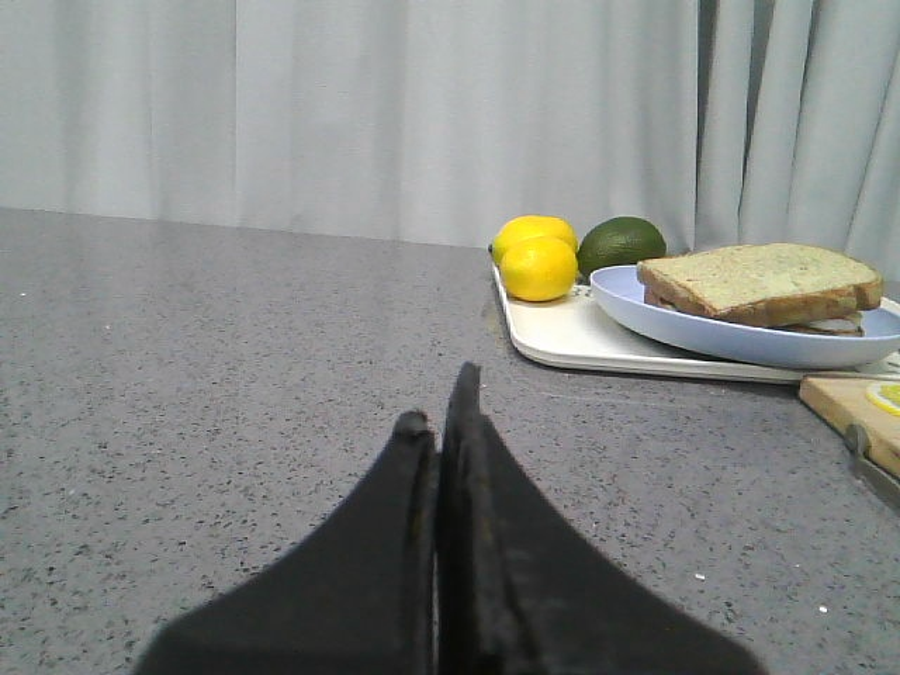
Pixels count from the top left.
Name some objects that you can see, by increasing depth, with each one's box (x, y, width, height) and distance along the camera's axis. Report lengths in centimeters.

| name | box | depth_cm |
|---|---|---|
| wooden cutting board | [799, 375, 101, 103] | 39.9 |
| sandwich | [637, 243, 246, 93] | 46.1 |
| white tray | [492, 266, 408, 118] | 53.1 |
| yellow lemon | [499, 236, 79, 65] | 56.9 |
| light blue plate | [591, 266, 309, 104] | 58.0 |
| yellow lemon | [491, 215, 87, 51] | 63.3 |
| white curtain | [0, 0, 900, 278] | 74.6 |

